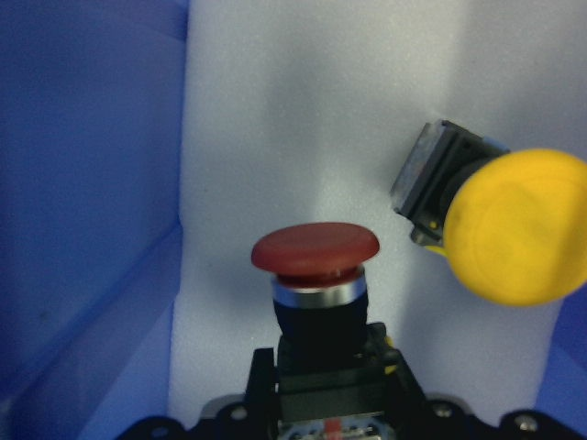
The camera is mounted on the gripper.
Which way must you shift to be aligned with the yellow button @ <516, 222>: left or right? right
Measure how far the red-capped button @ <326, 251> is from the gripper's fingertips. about 6.0 cm
